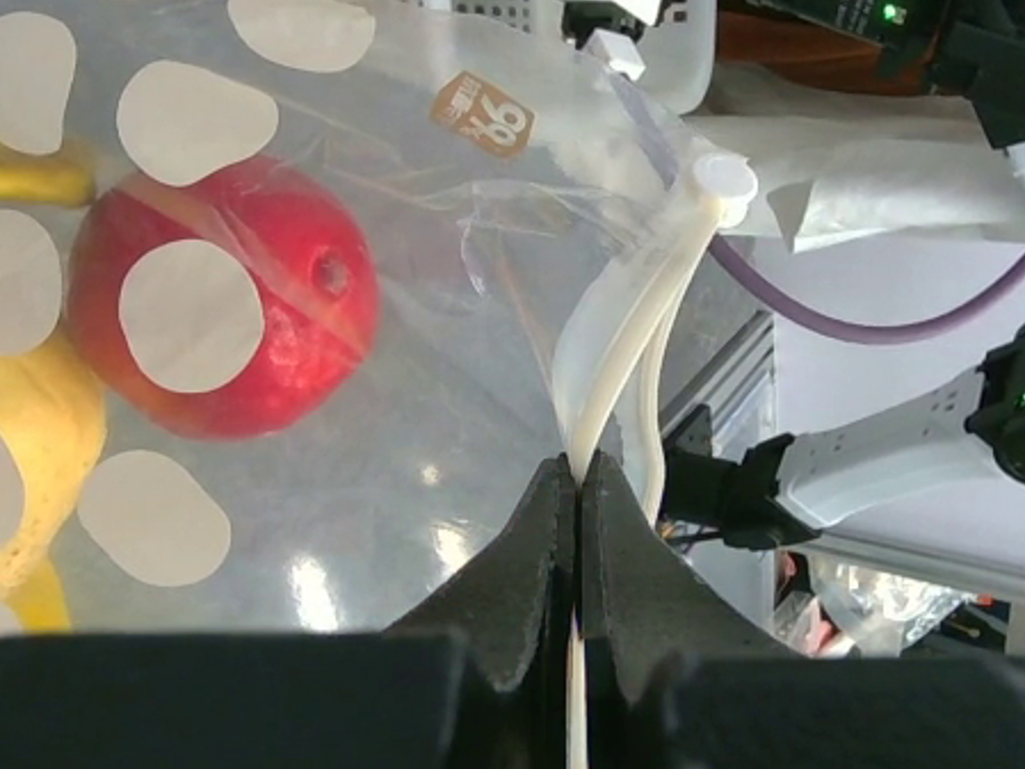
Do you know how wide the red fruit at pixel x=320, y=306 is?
0.068 meters
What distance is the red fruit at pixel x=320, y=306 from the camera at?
0.196 meters
